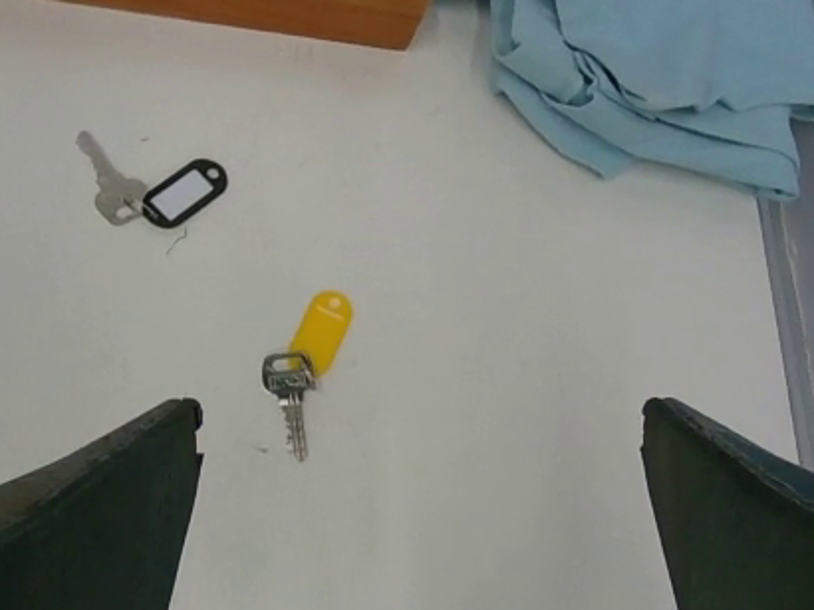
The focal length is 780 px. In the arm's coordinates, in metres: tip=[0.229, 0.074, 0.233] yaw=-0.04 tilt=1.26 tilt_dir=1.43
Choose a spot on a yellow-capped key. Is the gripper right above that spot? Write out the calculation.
Yellow-capped key: at (326, 320)
Spot straight below the gripper: (273, 526)
Error right in the picture ≈ 0.019 m
Error up in the picture ≈ 0.101 m
Picture right, in the arm's axes = (cos(yaw), sin(yaw)) = (cos(-0.04), sin(-0.04)) = (0.999, -0.040)
Picture up, in the arm's axes = (-sin(yaw), cos(yaw)) = (0.040, 0.999)
Move = error right · picture right + error up · picture up = 0.019 · (0.999, -0.040) + 0.101 · (0.040, 0.999) = (0.023, 0.100) m
Target = tip + move = (0.229, 0.074) + (0.023, 0.100) = (0.252, 0.174) m
Distance to move = √(0.023² + 0.100²) = 0.103 m
Lined up (within 0.02 m)? 0.103 ≥ 0.02, so no
